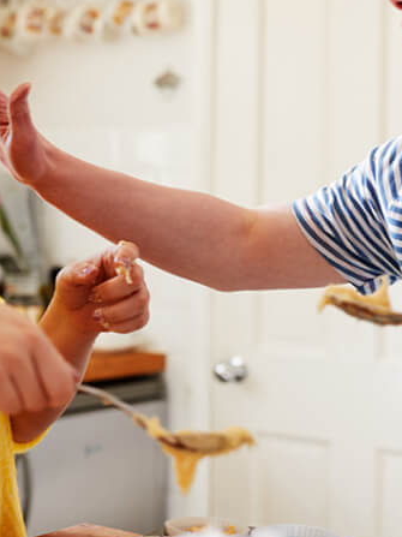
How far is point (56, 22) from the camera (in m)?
3.498
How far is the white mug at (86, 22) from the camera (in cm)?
343.0
